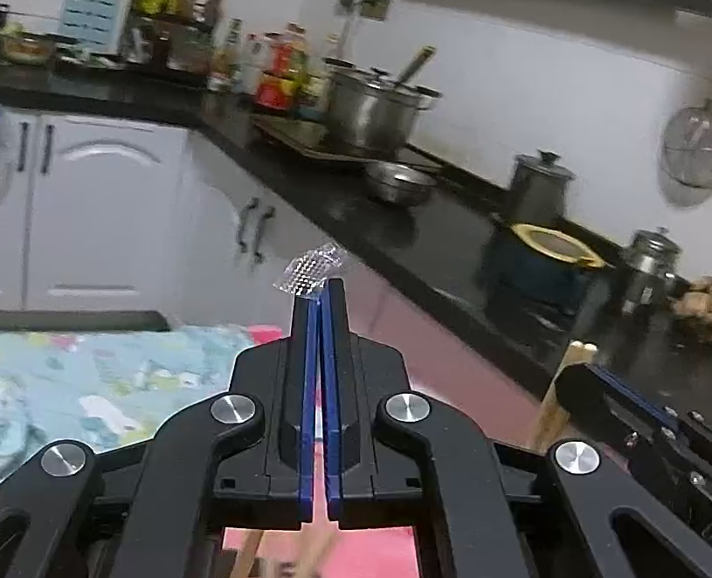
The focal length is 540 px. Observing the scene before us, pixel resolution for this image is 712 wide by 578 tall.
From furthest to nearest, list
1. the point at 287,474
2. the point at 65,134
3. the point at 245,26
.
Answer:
the point at 245,26 > the point at 65,134 > the point at 287,474

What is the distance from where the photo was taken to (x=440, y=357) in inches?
28.96

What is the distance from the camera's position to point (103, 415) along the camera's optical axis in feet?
1.658

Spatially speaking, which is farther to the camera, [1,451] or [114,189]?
[114,189]

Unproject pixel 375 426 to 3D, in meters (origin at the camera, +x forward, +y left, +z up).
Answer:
(0.084, -0.003, -0.022)

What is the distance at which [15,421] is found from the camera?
16.94 inches

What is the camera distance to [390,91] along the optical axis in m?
1.150

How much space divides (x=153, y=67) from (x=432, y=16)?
914 millimetres

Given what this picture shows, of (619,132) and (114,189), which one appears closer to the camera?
(619,132)

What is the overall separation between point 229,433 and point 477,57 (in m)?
1.412

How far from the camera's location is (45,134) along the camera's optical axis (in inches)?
43.56

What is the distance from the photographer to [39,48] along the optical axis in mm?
1252

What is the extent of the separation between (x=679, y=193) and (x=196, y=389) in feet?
3.117

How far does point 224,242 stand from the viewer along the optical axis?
48.04 inches

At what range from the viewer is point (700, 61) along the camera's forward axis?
85.6 cm

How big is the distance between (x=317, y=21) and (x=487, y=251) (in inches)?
51.53

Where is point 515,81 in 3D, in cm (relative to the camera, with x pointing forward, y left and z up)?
(122.1, -40.6, 49.6)

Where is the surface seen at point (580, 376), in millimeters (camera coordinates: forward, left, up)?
(188, -83, -36)

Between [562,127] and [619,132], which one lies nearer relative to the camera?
[619,132]

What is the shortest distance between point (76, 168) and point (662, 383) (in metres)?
1.313

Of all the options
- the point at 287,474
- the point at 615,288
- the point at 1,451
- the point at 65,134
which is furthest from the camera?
the point at 65,134

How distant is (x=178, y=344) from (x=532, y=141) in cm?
92.9

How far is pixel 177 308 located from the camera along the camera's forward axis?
144.8 centimetres
